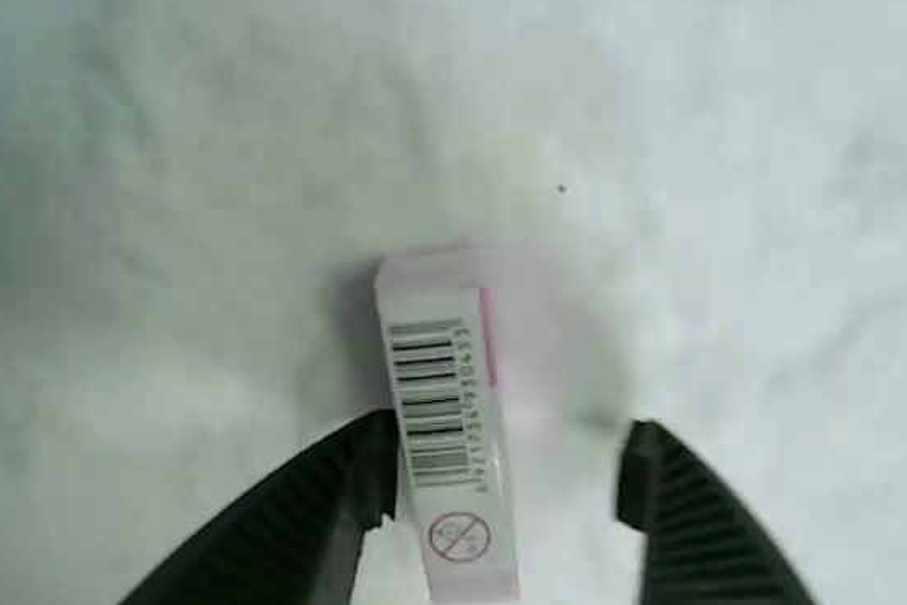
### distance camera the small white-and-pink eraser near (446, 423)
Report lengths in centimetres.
12.4

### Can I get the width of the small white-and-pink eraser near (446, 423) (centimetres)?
1.7

